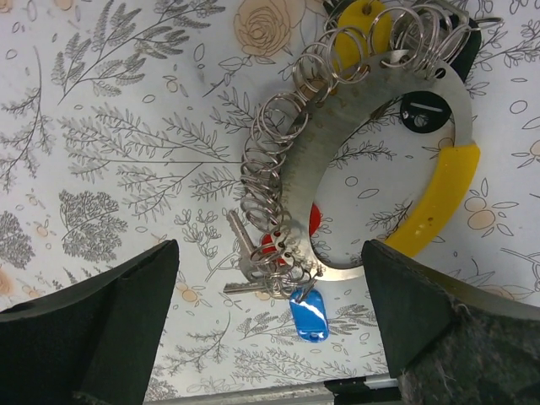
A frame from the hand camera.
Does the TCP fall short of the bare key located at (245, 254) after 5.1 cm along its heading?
No.

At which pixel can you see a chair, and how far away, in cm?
Not in frame.

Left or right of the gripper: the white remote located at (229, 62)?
Not found.

